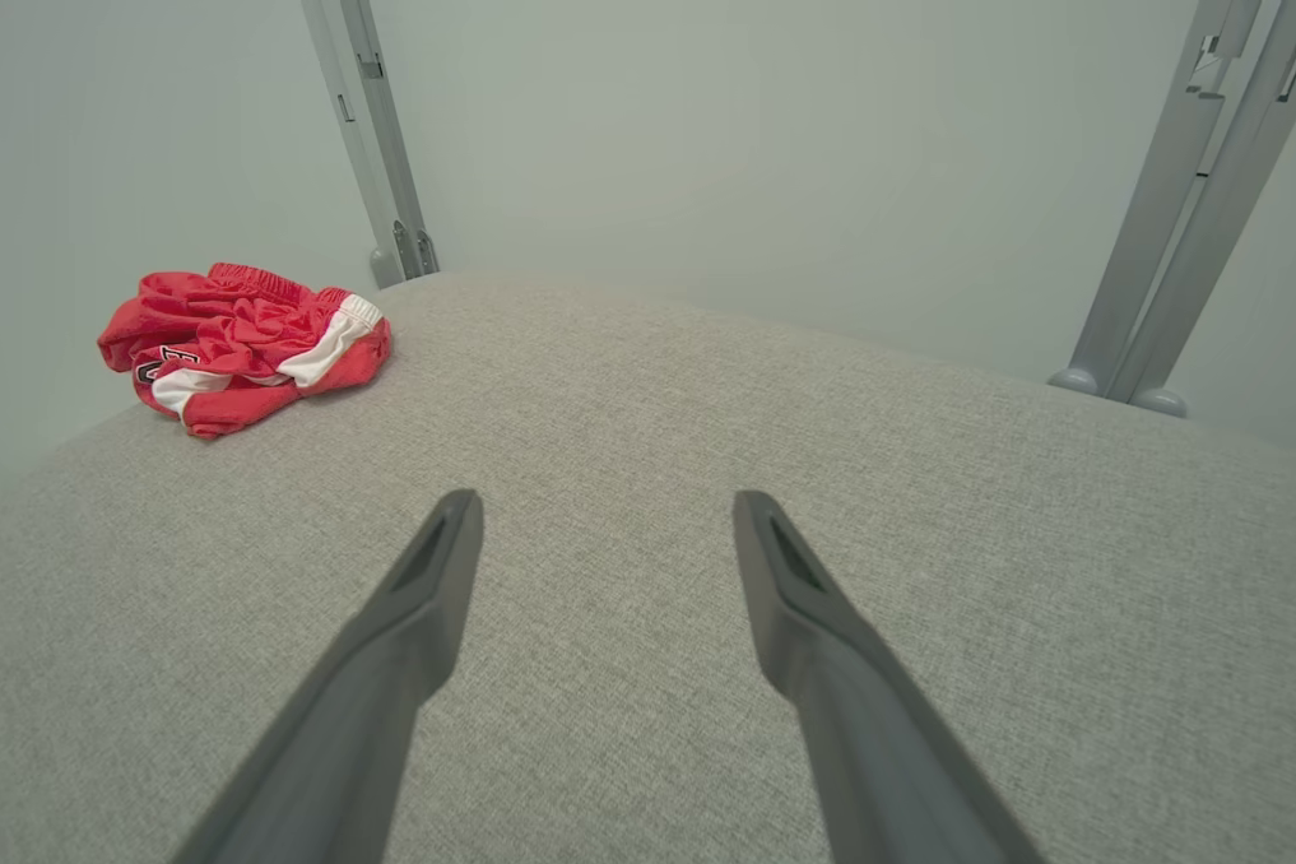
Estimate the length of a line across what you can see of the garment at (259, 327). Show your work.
Physical span ≈ 15.1 cm
Edges: (132, 375), (353, 293)
Span in the image = √((353 - 132)² + (375 - 293)²) = 236 px
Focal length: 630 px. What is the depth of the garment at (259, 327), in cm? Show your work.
Depth = focal length · physical span / span in the image = 630 · 15.1 / 236 = 40.3 cm
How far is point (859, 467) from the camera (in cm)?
27.9
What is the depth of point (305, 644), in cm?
24.3
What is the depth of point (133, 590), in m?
0.283
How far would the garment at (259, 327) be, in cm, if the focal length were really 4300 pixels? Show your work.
Depth = focal length · physical span / span in the image = 4300 · 15.1 / 236 = 275.1 cm
